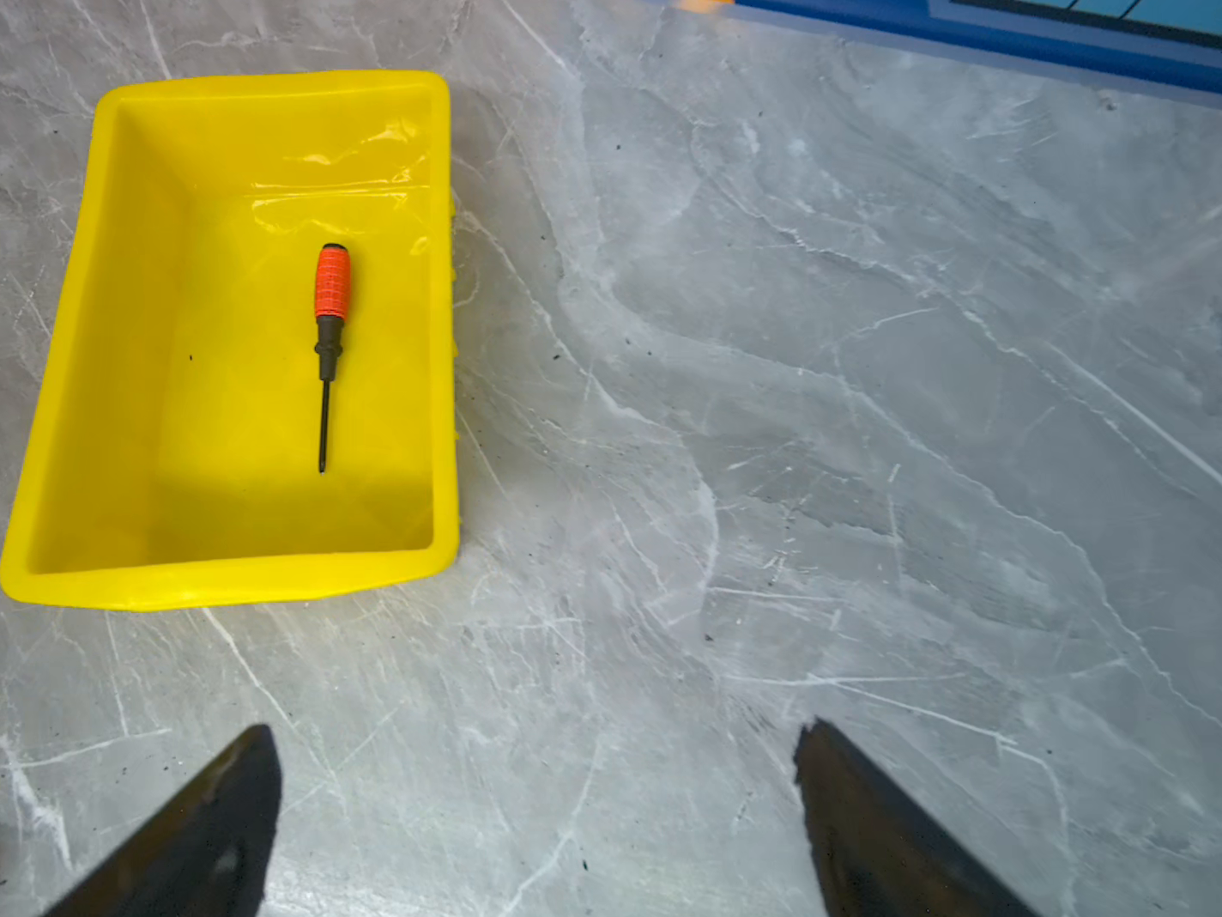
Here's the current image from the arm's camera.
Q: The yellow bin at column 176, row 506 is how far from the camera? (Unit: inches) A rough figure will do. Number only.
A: 12
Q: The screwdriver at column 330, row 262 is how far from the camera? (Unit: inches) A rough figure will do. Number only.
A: 13
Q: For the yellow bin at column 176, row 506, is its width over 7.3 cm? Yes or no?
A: yes
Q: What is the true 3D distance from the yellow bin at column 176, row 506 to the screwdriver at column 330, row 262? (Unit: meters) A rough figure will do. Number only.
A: 0.15
